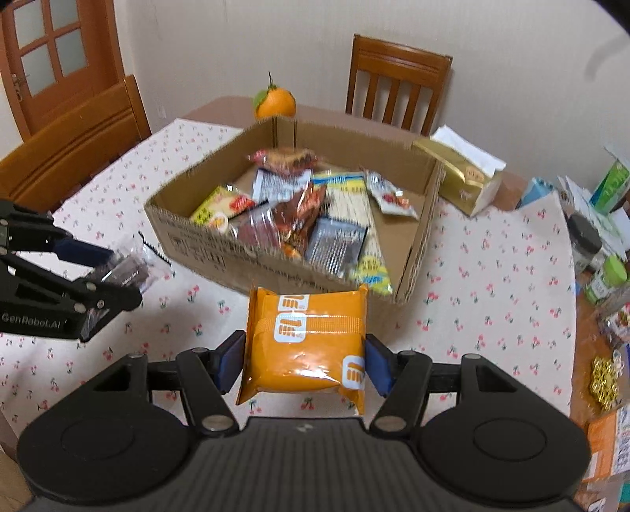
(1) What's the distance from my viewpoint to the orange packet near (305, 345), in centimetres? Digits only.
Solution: 12
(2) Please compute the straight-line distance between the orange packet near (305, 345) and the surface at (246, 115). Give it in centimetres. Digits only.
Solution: 58
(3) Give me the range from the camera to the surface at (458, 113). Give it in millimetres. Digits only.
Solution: 960
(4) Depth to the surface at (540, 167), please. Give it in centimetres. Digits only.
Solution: 91
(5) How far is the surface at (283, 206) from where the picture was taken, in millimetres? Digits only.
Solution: 309
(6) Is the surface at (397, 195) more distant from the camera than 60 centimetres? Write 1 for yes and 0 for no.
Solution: 0
